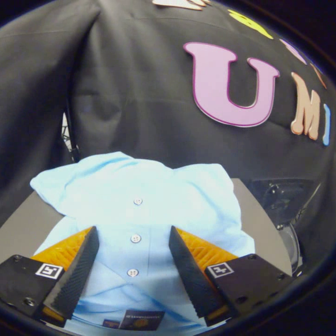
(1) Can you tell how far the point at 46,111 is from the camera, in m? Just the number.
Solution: 0.229
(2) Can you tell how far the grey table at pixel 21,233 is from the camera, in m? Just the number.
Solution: 0.116
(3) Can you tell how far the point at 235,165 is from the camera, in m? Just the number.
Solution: 0.470
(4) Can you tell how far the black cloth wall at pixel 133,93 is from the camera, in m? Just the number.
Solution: 0.323
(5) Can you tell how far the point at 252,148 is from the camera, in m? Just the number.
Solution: 0.441
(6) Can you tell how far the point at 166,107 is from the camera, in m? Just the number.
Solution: 0.360
